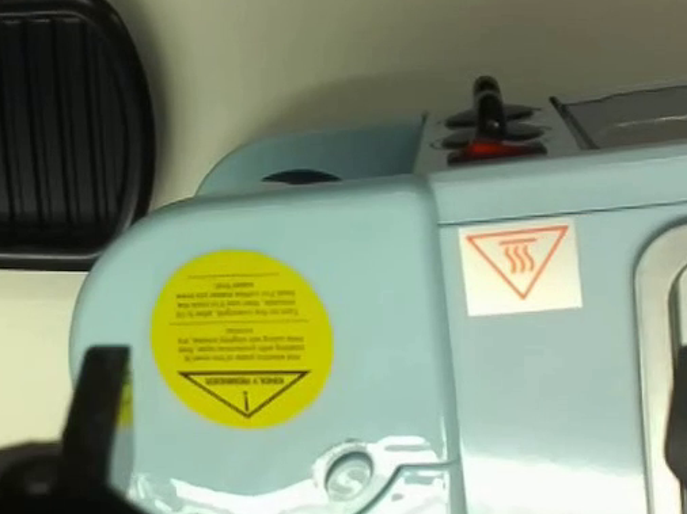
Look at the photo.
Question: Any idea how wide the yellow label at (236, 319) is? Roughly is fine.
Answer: 6 cm

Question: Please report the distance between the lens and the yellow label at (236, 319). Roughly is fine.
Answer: 35 cm

